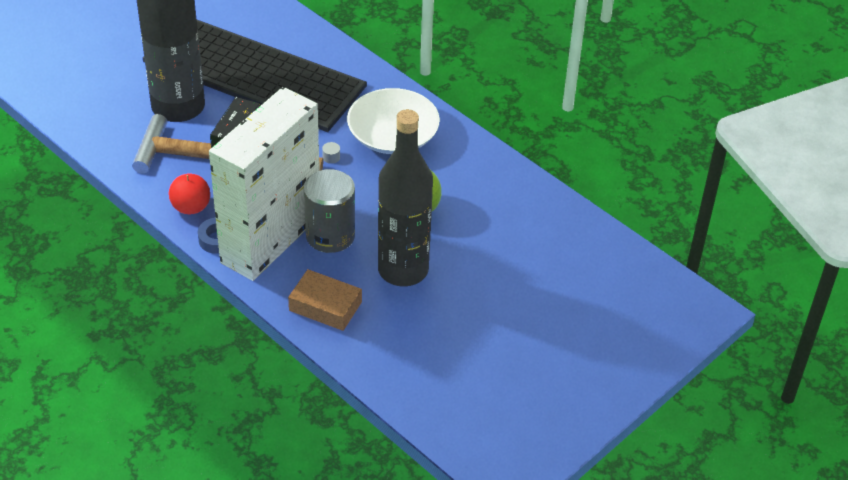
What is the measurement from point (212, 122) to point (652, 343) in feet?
2.636

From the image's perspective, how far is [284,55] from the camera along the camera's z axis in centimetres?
254.2

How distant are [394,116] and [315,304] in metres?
0.443

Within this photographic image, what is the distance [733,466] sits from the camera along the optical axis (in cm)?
307.3

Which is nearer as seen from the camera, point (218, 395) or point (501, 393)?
point (501, 393)

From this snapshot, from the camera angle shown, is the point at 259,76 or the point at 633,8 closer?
the point at 259,76

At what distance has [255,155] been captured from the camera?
6.783 ft

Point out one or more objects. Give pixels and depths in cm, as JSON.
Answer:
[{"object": "box", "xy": [325, 299], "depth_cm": 215.6}, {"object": "cylinder", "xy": [331, 152], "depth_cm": 237.9}]

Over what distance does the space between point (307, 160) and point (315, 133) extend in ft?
0.142

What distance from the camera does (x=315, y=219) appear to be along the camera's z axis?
7.250 ft

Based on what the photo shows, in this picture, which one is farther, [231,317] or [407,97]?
[231,317]

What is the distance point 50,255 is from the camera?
11.198ft

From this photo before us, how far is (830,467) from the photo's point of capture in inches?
121.21

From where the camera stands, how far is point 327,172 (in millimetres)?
2220

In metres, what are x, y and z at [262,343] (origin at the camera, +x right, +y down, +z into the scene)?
(-0.348, 0.223, 3.257)

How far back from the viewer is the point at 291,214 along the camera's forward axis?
2227mm

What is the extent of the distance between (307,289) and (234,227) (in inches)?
5.38

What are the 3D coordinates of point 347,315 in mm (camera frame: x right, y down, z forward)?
(-109, 107, 2150)
